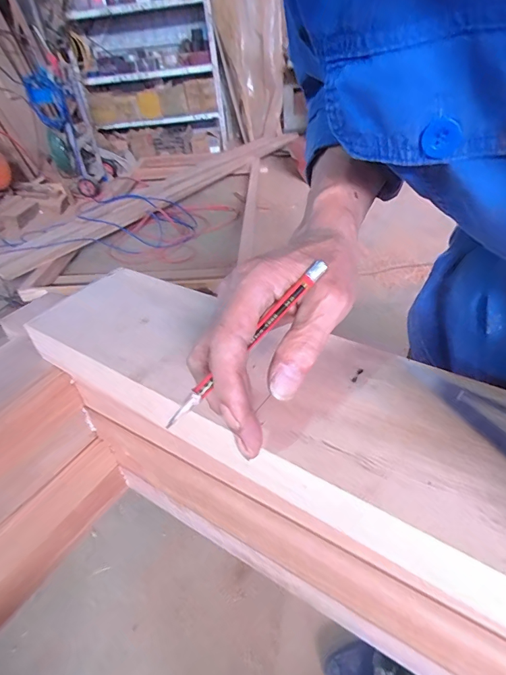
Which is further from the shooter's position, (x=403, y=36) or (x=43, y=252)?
(x=43, y=252)

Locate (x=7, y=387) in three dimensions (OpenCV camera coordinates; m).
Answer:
(-0.226, 0.046, 0.369)

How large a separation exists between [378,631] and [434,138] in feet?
1.251

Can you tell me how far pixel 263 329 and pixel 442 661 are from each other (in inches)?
11.80

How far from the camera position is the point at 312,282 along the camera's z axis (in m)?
0.223

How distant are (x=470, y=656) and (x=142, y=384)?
0.961 feet

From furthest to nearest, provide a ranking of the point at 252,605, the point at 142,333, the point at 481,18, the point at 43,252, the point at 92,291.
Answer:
the point at 43,252, the point at 252,605, the point at 92,291, the point at 142,333, the point at 481,18

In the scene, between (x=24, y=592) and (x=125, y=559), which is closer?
(x=24, y=592)

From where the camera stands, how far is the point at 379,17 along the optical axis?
173 mm

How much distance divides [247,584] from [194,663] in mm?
201

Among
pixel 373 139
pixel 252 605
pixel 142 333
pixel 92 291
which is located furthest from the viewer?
pixel 252 605

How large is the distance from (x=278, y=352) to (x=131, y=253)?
2533 mm

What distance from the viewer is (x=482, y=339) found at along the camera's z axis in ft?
1.037

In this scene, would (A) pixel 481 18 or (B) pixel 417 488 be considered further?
(B) pixel 417 488

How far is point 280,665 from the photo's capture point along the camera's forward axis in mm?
906

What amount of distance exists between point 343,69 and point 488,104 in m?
0.070

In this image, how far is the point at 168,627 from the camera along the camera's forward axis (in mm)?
982

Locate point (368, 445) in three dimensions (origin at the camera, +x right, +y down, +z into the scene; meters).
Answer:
(0.067, 0.062, 0.233)

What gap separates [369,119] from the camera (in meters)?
0.202

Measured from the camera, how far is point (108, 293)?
0.394 metres

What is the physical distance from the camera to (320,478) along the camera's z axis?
221 millimetres

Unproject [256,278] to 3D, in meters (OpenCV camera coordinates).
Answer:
(0.002, -0.032, 0.217)

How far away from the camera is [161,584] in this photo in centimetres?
105.9
